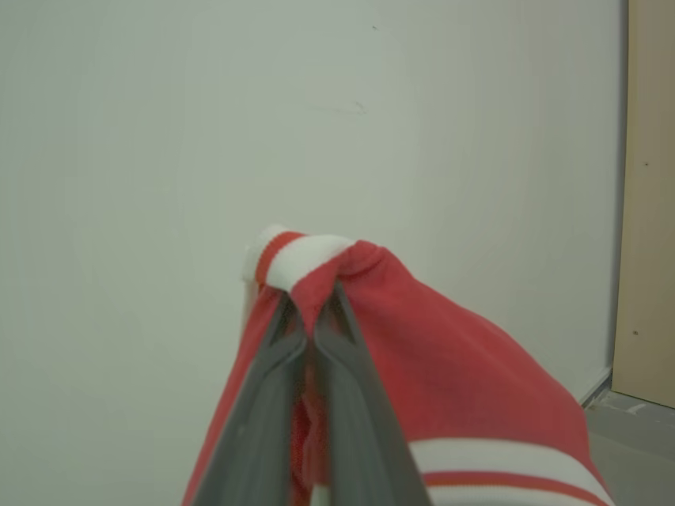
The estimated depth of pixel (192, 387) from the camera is 16.1 in.
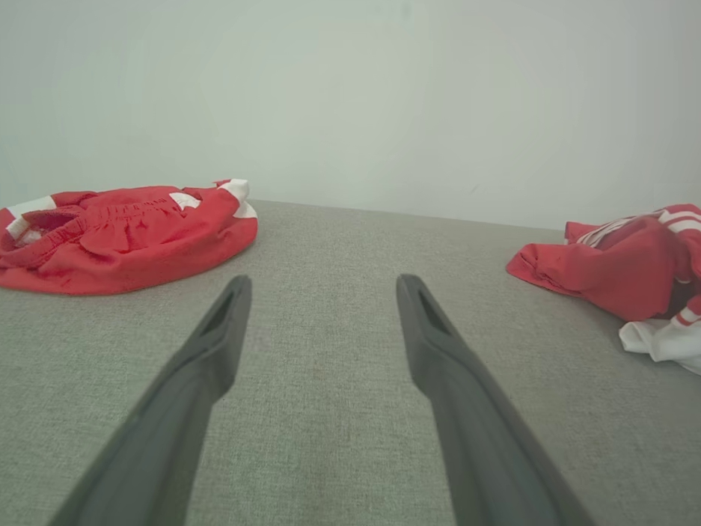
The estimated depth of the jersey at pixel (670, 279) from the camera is 10.9 in.
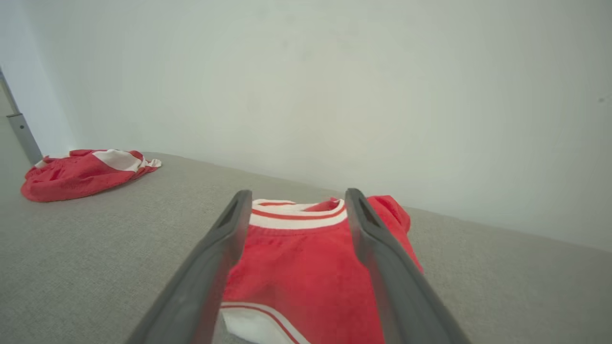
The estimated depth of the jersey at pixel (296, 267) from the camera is 6.2 in.
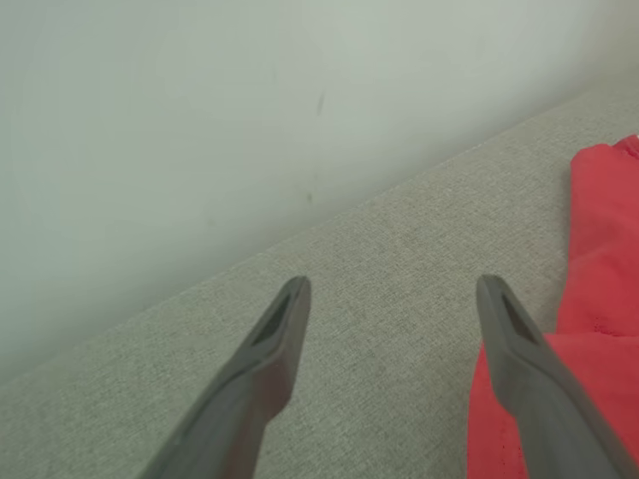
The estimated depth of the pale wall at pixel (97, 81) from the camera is 11.0 in.
